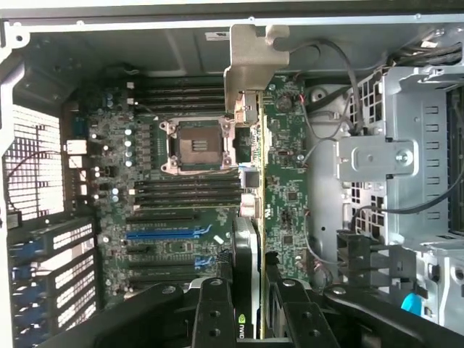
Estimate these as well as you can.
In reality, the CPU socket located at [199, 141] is 0.087 metres wide.
